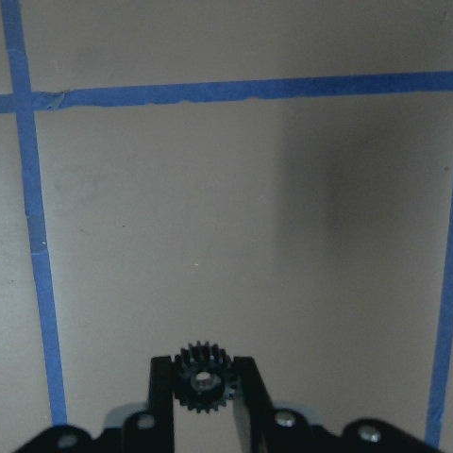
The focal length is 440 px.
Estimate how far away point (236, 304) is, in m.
0.26
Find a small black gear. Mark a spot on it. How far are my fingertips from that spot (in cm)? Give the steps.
Where the fingertips would meet: pixel (202, 384), depth ≈ 16.0 cm
Small black gear: pixel (204, 377), depth ≈ 13.9 cm
Forward = object depth - fingertip depth = 13.9 - 16.0 = -2.1 cm
Right of the fingertips ≈ -0.1 cm
Down from the fingertips ≈ -1.0 cm
Distance = √(forward² + right² + down²) = √((-2.1)² + (-0.1)² + (-1.0)²) = 2.3 cm
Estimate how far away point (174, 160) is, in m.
0.24
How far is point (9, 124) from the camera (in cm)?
24.0
